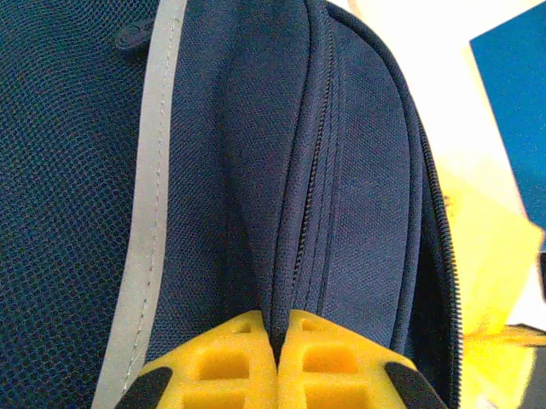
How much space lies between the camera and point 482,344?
21.0 centimetres

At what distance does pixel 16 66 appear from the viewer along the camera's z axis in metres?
0.128

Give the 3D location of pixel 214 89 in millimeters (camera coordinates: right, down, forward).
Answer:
(-20, -38, 111)

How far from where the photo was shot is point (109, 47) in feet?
0.447

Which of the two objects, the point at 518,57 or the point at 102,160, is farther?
the point at 518,57

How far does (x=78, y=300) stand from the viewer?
0.357 feet

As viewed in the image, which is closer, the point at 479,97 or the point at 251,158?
the point at 251,158

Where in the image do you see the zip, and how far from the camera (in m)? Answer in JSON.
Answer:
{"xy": [305, 223], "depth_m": 0.089}

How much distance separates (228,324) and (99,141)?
0.086 meters

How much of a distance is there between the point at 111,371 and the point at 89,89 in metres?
0.102

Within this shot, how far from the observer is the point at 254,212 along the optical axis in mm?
89

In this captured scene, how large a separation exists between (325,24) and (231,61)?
0.114ft

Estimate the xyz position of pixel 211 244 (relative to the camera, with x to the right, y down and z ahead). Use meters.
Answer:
(-0.020, 0.013, 0.106)

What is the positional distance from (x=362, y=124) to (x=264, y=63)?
0.040 meters

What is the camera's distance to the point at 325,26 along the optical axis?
3.53 inches

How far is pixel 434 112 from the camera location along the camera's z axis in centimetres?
56.4

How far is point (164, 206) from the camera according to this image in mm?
104

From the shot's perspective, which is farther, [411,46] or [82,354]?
[411,46]
